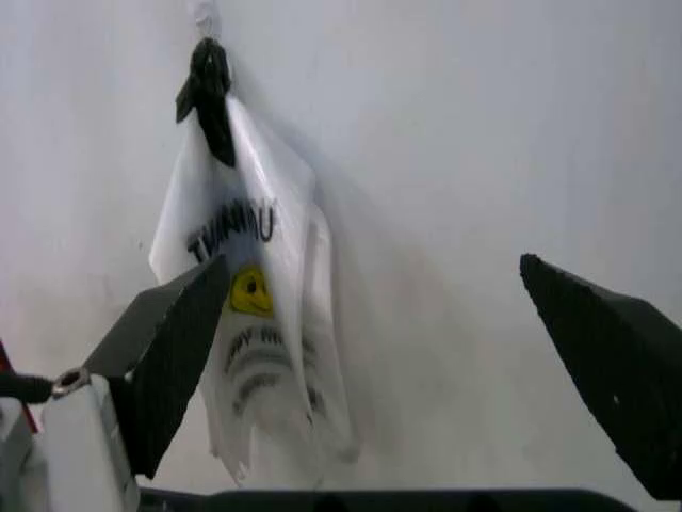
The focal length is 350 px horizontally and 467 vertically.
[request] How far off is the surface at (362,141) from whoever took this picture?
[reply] Approx. 41.8 cm
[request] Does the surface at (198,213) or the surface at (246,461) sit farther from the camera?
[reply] The surface at (246,461)
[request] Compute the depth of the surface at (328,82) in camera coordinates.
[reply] Approx. 41.5 cm
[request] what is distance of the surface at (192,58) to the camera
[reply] Approx. 43.5 cm
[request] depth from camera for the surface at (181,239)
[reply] Approx. 41.3 cm
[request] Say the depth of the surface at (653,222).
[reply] Approx. 34.0 cm
